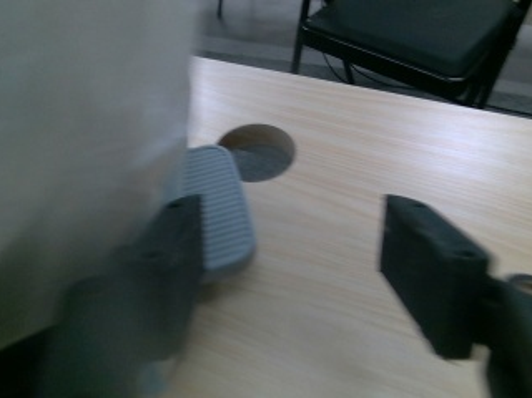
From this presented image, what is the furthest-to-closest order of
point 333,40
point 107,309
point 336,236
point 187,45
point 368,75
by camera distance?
1. point 368,75
2. point 333,40
3. point 336,236
4. point 187,45
5. point 107,309

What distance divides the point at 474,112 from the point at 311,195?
0.126 metres

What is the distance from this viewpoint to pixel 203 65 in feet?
0.869

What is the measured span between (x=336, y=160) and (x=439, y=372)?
0.114m

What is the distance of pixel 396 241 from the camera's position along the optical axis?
0.092m

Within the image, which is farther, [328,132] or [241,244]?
[328,132]

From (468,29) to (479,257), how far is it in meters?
0.828

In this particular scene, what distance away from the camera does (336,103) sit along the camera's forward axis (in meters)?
0.234

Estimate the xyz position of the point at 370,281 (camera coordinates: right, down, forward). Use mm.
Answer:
(45, 36, 158)

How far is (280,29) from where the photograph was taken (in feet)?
5.099

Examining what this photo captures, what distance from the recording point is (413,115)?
22.6cm

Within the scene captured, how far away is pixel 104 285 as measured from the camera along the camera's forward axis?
6.4 centimetres

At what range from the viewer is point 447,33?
0.714 meters

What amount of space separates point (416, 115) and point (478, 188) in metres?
0.061

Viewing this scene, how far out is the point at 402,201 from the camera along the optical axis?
95 mm

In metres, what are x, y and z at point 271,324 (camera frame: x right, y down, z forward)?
(0.002, 0.051, 0.147)
